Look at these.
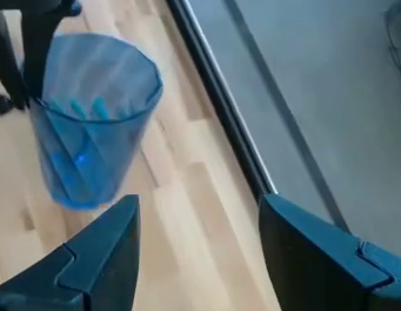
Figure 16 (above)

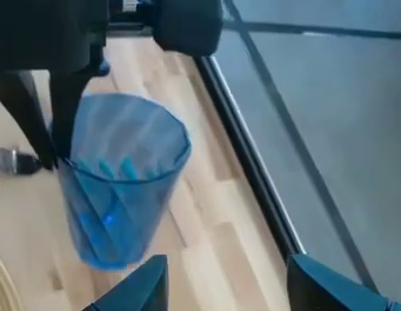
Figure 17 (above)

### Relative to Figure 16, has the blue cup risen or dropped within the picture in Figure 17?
Dropped

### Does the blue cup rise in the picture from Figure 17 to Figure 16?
Yes

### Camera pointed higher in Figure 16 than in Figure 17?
No

